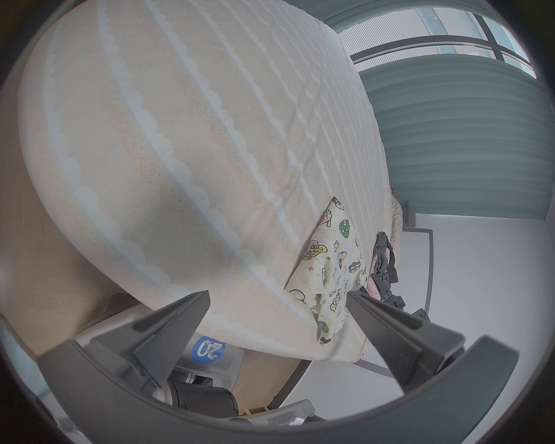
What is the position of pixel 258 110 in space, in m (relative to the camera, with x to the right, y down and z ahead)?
(-0.026, -0.150, 0.171)

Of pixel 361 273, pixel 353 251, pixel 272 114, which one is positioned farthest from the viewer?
pixel 361 273

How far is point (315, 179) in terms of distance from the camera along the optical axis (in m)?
0.27

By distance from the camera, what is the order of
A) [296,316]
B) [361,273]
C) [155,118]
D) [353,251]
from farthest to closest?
[361,273]
[353,251]
[296,316]
[155,118]

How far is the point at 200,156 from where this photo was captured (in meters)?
0.13

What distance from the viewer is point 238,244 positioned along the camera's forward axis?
0.16 m

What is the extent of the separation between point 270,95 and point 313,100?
0.449ft

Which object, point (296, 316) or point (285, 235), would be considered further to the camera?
point (296, 316)

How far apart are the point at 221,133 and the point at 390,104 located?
5.278ft

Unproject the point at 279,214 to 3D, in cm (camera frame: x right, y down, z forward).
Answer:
(0.2, -1.1, 20.3)

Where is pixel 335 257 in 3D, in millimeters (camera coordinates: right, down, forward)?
(99, 60, 243)

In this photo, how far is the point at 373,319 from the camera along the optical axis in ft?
0.21

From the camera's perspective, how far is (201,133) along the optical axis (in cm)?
12.6

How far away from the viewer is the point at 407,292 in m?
0.99

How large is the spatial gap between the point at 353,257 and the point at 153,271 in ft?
1.24

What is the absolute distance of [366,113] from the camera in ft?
2.12

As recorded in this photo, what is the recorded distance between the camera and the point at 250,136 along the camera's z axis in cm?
16.6

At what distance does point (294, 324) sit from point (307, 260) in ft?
0.43

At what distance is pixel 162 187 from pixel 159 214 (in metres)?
0.02

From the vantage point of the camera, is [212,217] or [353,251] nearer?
[212,217]

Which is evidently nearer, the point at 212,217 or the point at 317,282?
the point at 212,217

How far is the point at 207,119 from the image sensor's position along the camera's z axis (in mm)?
128

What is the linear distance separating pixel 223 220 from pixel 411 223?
81.24 inches
